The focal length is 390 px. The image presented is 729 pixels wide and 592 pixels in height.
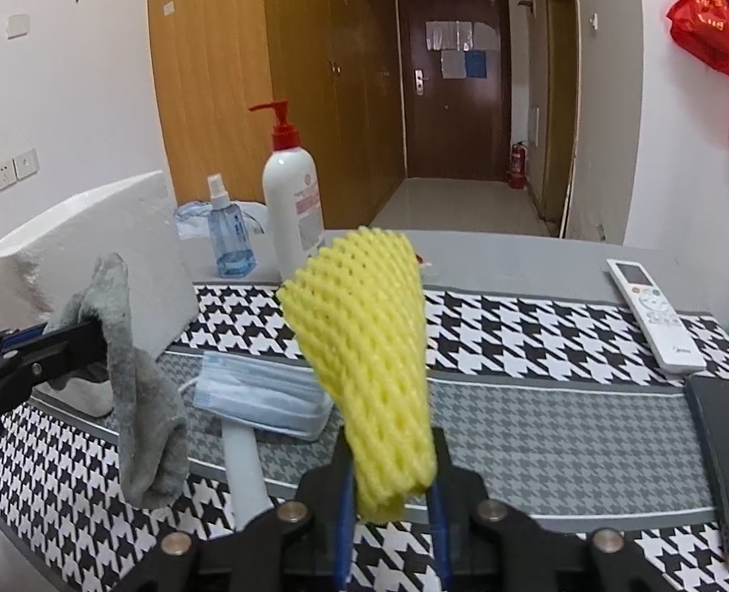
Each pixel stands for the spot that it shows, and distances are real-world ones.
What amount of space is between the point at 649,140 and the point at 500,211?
1909 mm

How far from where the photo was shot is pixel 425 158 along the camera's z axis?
145.22 inches

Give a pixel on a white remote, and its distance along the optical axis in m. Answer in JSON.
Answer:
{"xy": [654, 313], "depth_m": 0.282}

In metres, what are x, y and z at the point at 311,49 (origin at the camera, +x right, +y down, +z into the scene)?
(-0.263, -1.159, 1.526)

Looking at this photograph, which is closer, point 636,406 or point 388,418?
point 388,418

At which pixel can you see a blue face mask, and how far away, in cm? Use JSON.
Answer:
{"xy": [257, 395], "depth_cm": 23.3}

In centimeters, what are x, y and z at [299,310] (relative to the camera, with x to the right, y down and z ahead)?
(-2.5, 0.5, 15.1)

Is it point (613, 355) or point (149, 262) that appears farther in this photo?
point (149, 262)

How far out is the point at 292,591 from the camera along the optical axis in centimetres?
6.0

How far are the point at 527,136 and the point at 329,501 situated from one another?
12.566 feet

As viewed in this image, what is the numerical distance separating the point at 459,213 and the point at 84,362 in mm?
2866

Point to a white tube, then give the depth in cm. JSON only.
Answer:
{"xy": [244, 470], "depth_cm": 20.8}

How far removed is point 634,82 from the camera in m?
0.889

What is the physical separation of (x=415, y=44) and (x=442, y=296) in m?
3.679

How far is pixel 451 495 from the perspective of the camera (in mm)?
79

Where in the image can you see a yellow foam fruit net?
[370, 351]

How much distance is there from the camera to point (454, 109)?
3354 mm

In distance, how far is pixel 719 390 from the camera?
0.198m

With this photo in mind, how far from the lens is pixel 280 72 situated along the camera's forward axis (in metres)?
1.316

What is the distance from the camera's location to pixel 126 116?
4.078 feet

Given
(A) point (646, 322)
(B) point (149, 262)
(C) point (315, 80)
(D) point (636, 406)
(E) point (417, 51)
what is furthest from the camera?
(E) point (417, 51)
